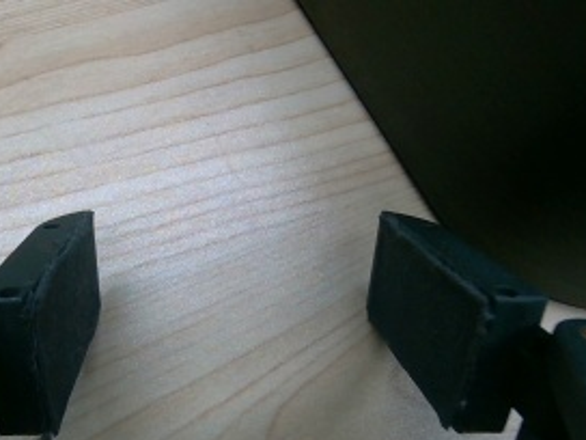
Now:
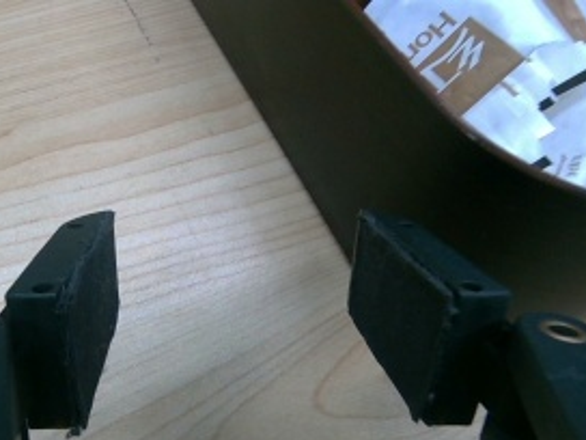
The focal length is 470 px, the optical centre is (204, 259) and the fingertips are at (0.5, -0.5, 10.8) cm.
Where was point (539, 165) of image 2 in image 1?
out of view
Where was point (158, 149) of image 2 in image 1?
[187, 69]
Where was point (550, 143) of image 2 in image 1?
out of view
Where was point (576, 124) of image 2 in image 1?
out of view
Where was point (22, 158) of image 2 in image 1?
[17, 78]
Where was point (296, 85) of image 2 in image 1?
out of view
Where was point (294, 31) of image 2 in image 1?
out of view
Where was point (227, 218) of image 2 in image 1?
[274, 154]
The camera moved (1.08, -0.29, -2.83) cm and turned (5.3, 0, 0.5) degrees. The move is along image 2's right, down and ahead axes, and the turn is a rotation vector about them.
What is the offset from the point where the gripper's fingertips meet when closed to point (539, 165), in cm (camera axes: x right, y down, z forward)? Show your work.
Match in image 1: out of view, so can't triangulate
Depth by eye ≈ 12.0 cm
Right of the camera = (x − centre x) × depth ÷ focal length = (539 − 204) × 12.0 ÷ 470 = 8.6 cm
Down from the camera = (y − centre y) × depth ÷ focal length = (165 − 259) × 12.0 ÷ 470 = -2.4 cm
Offset = (right, down, depth) − fingertips = (8.6, -2.4, 12.0) − (0.5, -0.5, 10.8) = (8.1, -1.9, 1.2) cm
Would closing now pinch that exact spot? no
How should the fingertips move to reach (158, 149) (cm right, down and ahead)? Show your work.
Match in image 1: (187, 69)
Lens distortion: small
Corrected for the turn = (187, 69) rotated by (-5.3, 0, -0.5) degrees = (186, 118)
Shift in y = 118 − 149 = -31 px
Pixels from centre = 118 − 259 = -141 px
Depth = (focal length × move down − pixels from centre × move ahead) ÷ shift = (470 × (-0.29) − (-141) × (-2.83)) ÷ (-31) = (-136.3 − 399.03) ÷ (-31) = -535.33 ÷ (-31) = 17.3 cm
Right of the camera = (x − centre x) × depth ÷ focal length = (158 − 204) × 17.3 ÷ 470 = -1.7 cm
Down from the camera = (y − centre y) × depth ÷ focal length = (149 − 259) × 17.3 ÷ 470 = -4.0 cm
Offset = (right, down, depth) − fingertips = (-1.7, -4.0, 17.3) − (0.5, -0.5, 10.8) = (-2.2, -3.5, 6.5) cm
Would closing now pinch that exact spot? no
